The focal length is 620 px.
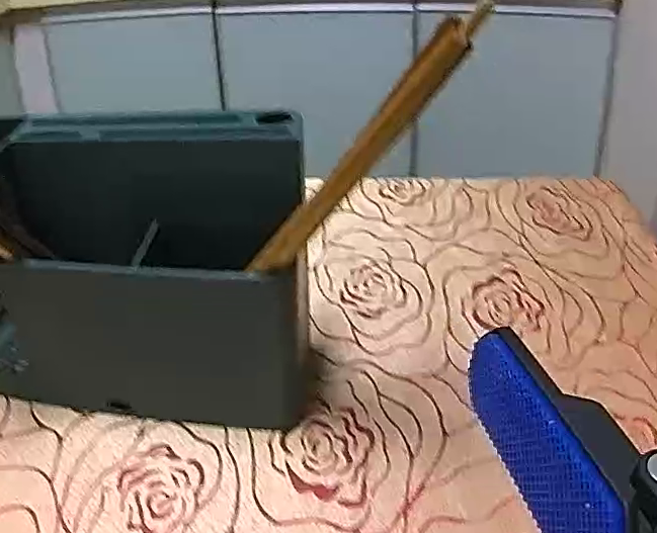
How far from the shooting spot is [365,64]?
1.093 m

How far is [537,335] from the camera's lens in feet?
1.352

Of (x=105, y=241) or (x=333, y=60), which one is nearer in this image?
(x=105, y=241)

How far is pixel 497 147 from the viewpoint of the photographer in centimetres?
116.8

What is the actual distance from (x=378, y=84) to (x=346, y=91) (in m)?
0.061

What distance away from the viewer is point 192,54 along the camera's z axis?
110.3 cm

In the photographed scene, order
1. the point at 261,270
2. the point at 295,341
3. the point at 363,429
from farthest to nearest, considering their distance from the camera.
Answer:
1. the point at 363,429
2. the point at 295,341
3. the point at 261,270

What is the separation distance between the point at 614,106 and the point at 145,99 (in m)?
0.919

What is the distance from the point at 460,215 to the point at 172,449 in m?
0.318

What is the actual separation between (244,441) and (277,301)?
10.2 cm

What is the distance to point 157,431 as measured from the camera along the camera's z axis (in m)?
0.349

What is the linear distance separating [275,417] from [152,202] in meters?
0.137

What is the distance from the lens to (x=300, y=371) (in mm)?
342

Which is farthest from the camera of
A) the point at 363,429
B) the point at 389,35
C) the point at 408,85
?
the point at 389,35

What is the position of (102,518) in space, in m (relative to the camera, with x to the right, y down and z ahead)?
(-0.112, 0.138, 0.296)

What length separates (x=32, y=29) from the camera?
1091 mm

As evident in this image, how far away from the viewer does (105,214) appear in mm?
318

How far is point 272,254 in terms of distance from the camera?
28.1 centimetres

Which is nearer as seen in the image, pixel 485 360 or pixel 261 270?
pixel 485 360

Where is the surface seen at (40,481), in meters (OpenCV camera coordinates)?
(-0.155, 0.128, 0.311)

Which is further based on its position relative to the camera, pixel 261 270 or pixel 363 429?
pixel 363 429

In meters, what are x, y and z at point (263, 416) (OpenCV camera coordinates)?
(-0.034, 0.085, 0.345)

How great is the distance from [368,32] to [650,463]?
1.074m
